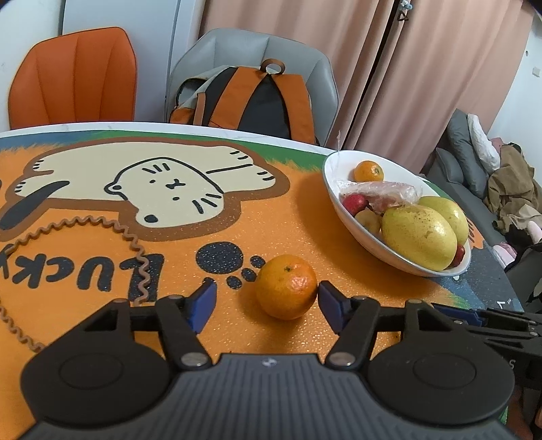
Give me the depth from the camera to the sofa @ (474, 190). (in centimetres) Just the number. 142.1
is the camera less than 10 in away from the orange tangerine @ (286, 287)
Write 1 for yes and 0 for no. 1
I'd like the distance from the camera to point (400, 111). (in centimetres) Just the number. 136.7
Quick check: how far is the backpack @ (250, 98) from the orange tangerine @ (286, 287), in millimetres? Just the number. 528
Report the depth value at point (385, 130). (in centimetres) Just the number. 147.2
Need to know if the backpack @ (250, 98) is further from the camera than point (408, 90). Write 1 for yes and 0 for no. 0
